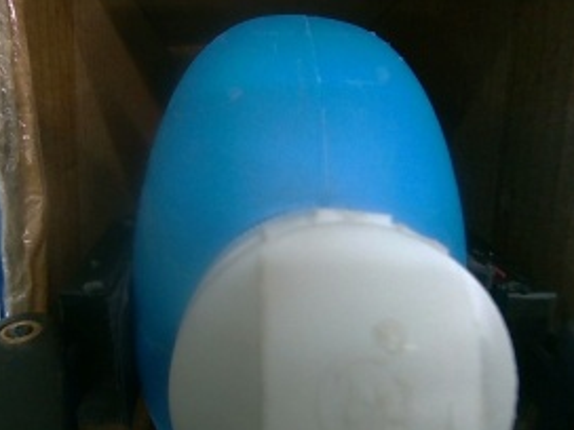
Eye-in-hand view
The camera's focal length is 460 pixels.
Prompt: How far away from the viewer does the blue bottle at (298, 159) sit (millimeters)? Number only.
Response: 68

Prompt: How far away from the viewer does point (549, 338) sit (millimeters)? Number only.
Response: 75

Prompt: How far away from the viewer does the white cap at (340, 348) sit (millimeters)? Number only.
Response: 54

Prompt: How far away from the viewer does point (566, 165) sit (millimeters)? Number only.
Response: 85

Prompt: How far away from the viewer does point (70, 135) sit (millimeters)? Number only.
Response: 86

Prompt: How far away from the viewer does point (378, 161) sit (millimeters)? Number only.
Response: 70

